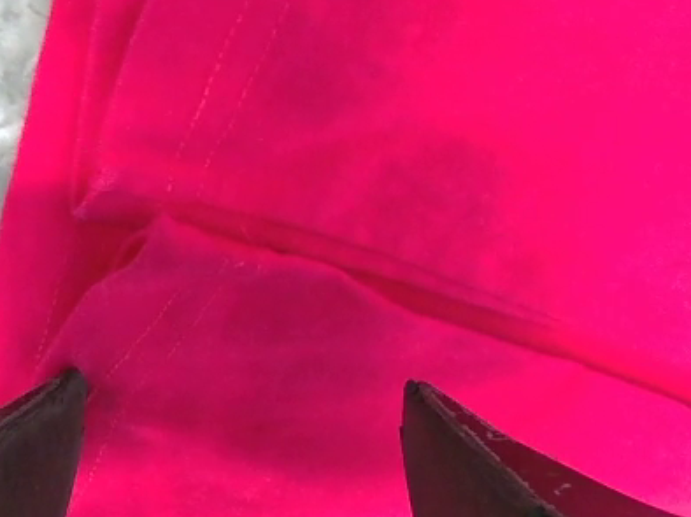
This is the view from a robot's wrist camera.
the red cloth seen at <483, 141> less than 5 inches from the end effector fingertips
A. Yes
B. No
A

